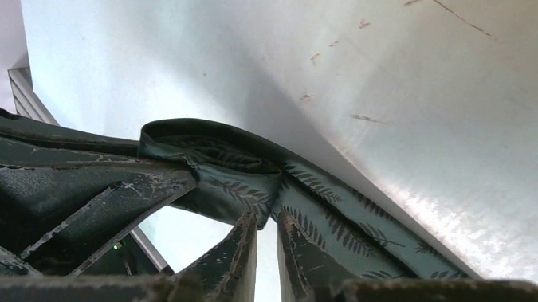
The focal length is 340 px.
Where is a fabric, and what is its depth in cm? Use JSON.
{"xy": [253, 178], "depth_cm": 16.3}
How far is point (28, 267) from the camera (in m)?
0.141
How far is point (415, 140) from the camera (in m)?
0.138
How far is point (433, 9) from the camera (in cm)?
11.7
